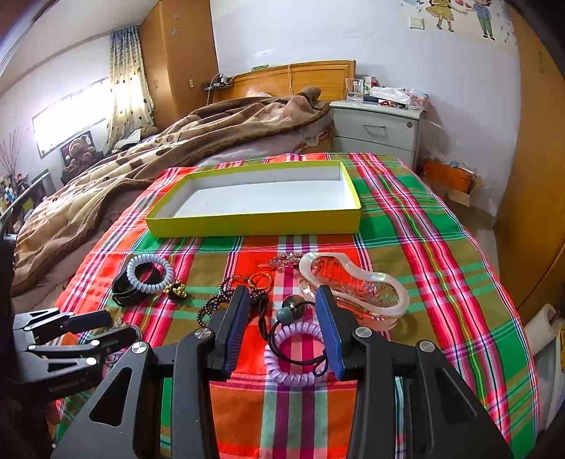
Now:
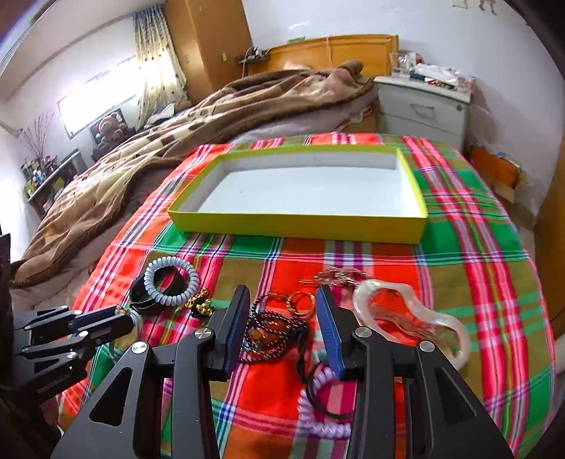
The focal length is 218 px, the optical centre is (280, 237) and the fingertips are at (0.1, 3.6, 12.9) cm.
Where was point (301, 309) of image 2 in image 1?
[261, 285]
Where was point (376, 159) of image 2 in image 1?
[323, 172]
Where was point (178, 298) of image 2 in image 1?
[156, 286]
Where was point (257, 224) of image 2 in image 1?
[222, 225]
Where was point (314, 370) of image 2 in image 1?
[275, 329]
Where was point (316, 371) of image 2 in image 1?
[276, 329]
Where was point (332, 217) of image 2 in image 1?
[283, 214]
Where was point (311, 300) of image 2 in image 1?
[269, 279]
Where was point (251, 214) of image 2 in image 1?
[218, 216]
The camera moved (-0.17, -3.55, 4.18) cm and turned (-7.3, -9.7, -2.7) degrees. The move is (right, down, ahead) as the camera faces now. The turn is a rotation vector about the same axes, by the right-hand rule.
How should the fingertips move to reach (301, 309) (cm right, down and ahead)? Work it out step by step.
In image 1: (261, 285)
Lens distortion: small
Corrected for the turn = (261, 285) rotated by (7.3, 9.7, 2.7) degrees = (296, 256)
Disparity in y = 256 − 309 = -53 px
Pixels from centre = 256 − 237 = 19 px
Depth = (focal length × move down − pixels from centre × move ahead) / disparity = (218 × (-3.55) − 19 × 4.18) / (-53) = (-773.9 − 79.42) / (-53) = -853.32 / (-53) = 16.1 cm
Right of the camera ≈ 1.6 cm
Down from the camera ≈ 5.6 cm
From the fingertips = (right, down, depth) − fingertips = (1.6, 5.6, 16.1) − (0.1, 3.6, 12.9) = (1.5, 2.0, 3.2) cm
Between the fingers? no
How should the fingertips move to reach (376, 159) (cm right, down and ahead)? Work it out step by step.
In image 1: (323, 172)
Lens distortion: too large to triangulate
Depth by eye ≈ 26.8 cm
Right of the camera ≈ 13.3 cm
Down from the camera ≈ -10.9 cm
From the fingertips = (right, down, depth) − fingertips = (13.3, -10.9, 26.8) − (0.1, 3.6, 12.9) = (13.2, -14.5, 13.9) cm
Between the fingers? no
